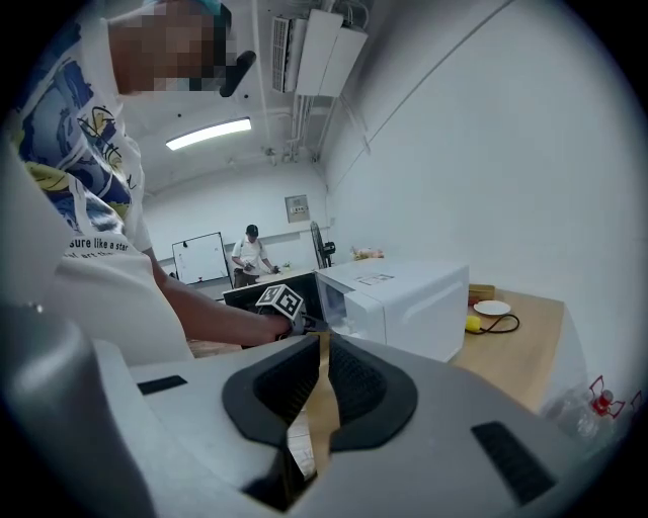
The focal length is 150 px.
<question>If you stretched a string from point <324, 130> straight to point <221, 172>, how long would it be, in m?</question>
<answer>2.300</answer>
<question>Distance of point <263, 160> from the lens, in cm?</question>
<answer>281.3</answer>
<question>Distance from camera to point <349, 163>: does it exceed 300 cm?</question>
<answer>No</answer>
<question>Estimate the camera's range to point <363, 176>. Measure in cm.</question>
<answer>170.7</answer>
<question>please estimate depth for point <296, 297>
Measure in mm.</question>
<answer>367</answer>
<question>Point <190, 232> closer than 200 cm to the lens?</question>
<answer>No</answer>
